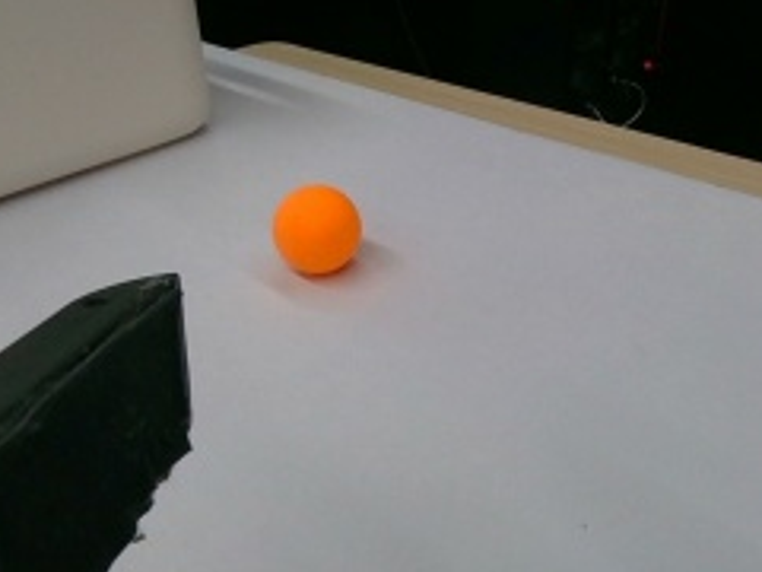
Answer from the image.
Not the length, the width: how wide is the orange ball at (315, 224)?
3.7 cm

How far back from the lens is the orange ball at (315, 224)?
29.9 cm

